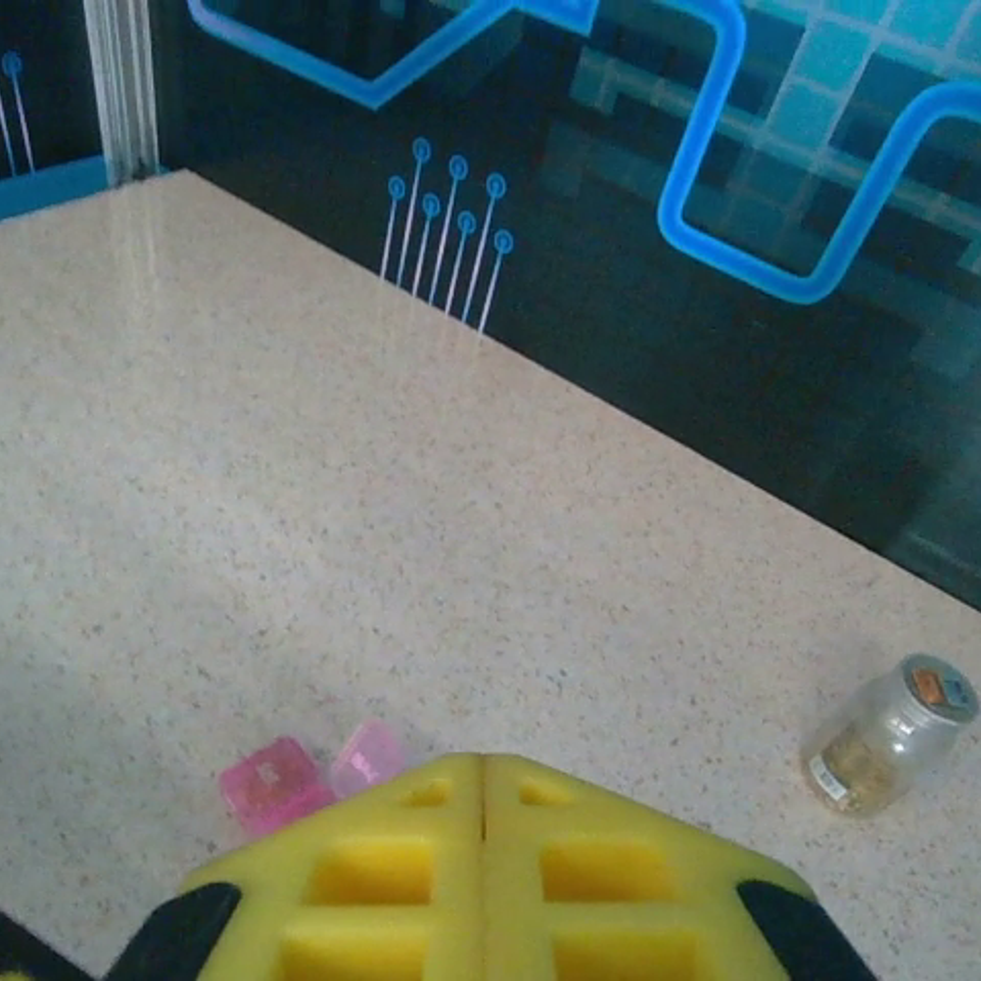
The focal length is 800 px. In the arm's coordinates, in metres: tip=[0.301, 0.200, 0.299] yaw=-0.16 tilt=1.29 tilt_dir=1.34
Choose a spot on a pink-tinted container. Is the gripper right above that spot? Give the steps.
Pink-tinted container: pixel (272, 787)
Where the gripper would land: below the picture
Error right in the picture ≈ -0.039 m
Error up in the picture ≈ 0.130 m
Picture right, in the arm's axes = (cos(yaw), sin(yaw)) = (cos(-0.16), sin(-0.16)) = (0.987, -0.159)
Picture up, in the arm's axes = (-sin(yaw), cos(yaw)) = (0.159, 0.987)
Move = error right · picture right + error up · picture up = -0.039 · (0.987, -0.159) + 0.130 · (0.159, 0.987) = (-0.018, 0.135) m
Goal = tip + move = (0.301, 0.200) + (-0.018, 0.135) = (0.283, 0.335) m
Distance to move = √((-0.018)² + 0.135²) = 0.136 m
Lined up (within 0.02 m)? 0.136 ≥ 0.02, so no
